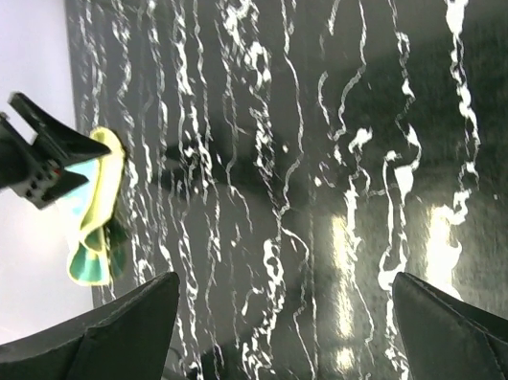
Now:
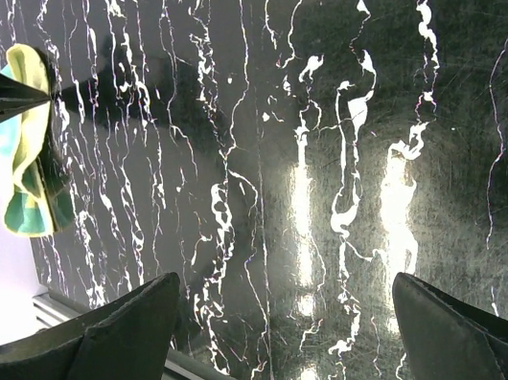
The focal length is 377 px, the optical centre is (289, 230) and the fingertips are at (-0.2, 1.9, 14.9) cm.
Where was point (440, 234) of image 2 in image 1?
[487, 295]
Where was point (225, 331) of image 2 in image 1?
out of view
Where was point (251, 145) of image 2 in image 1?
[304, 206]
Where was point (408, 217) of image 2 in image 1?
[455, 278]
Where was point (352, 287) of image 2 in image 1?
[399, 344]
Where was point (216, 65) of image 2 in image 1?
[273, 136]
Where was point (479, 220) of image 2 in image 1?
out of view
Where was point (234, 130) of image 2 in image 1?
[288, 193]
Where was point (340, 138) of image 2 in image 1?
[388, 202]
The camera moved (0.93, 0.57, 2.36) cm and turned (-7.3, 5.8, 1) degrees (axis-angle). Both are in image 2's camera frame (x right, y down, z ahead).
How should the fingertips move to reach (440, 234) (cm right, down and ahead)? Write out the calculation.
Same point in image 1: (487, 295)
Lens distortion: small
With the camera's turn undone = (487, 295) rotated by (7.3, -5.8, -1) degrees = (439, 242)
Disparity in y = 242 - 234 = 8 px, too small to triangulate
Depth by eye ~ 22.9 cm
Right of the camera = (x - centre x) * depth / focal length = (440 - 289) * 22.9 / 377 = 9.2 cm
Down from the camera = (y - centre y) * depth / focal length = (234 - 230) * 22.9 / 377 = 0.2 cm
Offset = (right, down, depth) - fingertips = (9.2, 0.2, 22.9) - (-0.2, 1.9, 14.9) = (9.4, -1.7, 8.0) cm
Between the fingers? no
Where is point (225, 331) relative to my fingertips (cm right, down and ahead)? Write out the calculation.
Same point in image 1: out of view, so can't triangulate
Depth by eye ~ 38.2 cm
Right of the camera = (x - centre x) * depth / focal length = (225 - 289) * 38.2 / 377 = -6.5 cm
Down from the camera = (y - centre y) * depth / focal length = (331 - 230) * 38.2 / 377 = 10.2 cm
Offset = (right, down, depth) - fingertips = (-6.5, 10.2, 38.2) - (-0.2, 1.9, 14.9) = (-6.3, 8.3, 23.3) cm
Between the fingers? no
